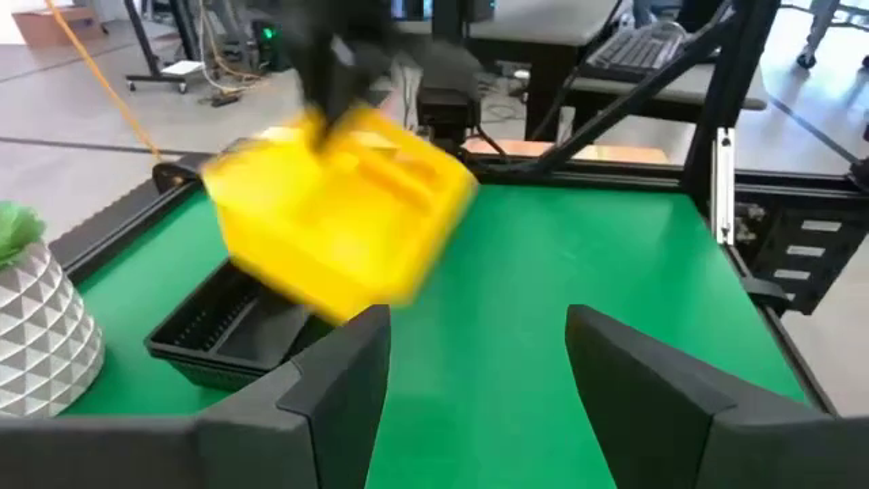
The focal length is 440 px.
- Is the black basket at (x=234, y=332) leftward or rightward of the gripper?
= left
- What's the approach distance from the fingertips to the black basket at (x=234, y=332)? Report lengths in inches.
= 10.6
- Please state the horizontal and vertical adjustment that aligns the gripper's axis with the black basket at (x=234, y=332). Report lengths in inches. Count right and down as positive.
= [-8.1, 6.4]
